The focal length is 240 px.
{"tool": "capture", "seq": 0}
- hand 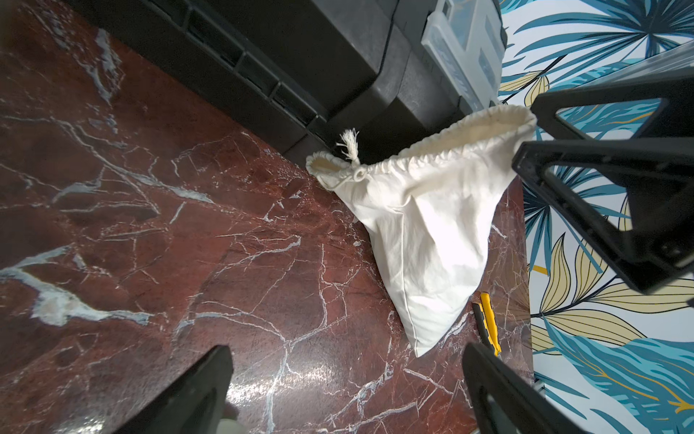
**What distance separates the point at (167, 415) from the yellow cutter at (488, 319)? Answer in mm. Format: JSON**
{"value_mm": 591}

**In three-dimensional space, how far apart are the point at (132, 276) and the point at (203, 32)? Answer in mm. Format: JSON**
{"value_mm": 181}

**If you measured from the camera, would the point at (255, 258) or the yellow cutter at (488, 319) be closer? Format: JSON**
{"value": "point at (255, 258)"}

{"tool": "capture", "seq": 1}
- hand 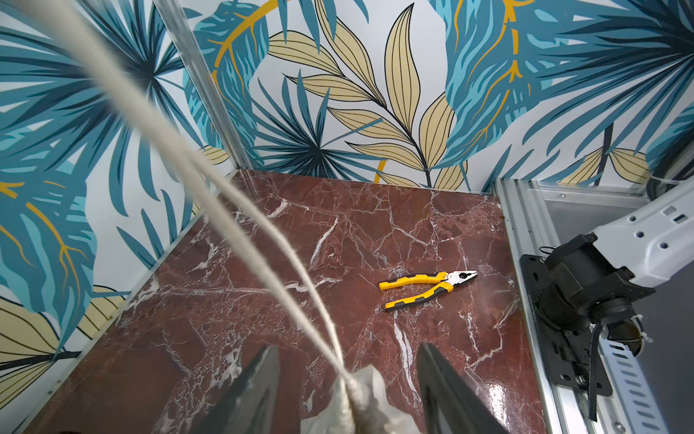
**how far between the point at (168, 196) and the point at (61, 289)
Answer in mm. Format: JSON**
{"value_mm": 236}

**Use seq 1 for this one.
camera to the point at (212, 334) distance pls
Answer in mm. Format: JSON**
{"value_mm": 420}

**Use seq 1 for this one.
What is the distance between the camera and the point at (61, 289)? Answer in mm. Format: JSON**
{"value_mm": 406}

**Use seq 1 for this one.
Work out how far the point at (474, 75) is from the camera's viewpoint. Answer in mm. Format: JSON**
{"value_mm": 471}

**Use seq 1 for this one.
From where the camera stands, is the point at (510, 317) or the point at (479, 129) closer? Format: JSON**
{"value": "point at (510, 317)"}

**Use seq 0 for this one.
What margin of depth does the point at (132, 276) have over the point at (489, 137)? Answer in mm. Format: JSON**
{"value_mm": 48}

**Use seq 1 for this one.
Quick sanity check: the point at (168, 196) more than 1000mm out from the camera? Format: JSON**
{"value": false}

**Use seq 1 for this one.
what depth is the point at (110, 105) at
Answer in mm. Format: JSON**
{"value_mm": 448}

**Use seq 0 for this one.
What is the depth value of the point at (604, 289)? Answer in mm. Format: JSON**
{"value_mm": 602}

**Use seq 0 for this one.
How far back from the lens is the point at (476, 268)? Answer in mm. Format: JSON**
{"value_mm": 219}

